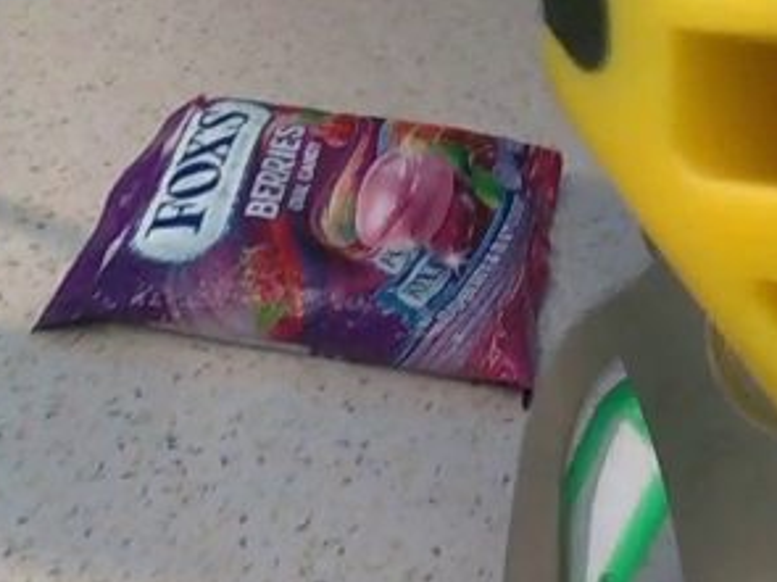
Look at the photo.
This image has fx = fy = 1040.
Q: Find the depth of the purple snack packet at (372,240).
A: 34.7 centimeters
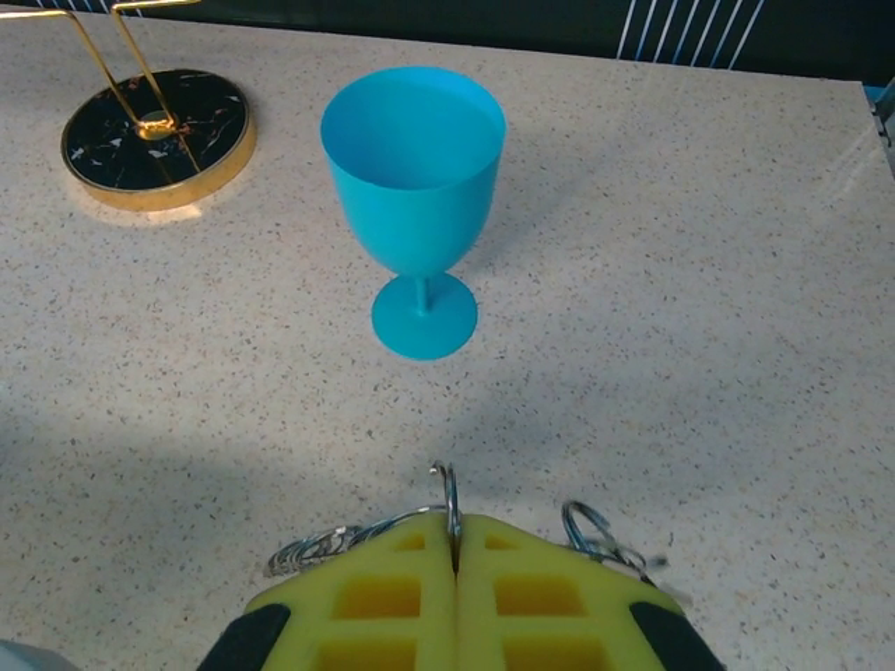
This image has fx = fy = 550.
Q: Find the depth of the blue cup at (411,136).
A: 27.7 centimeters
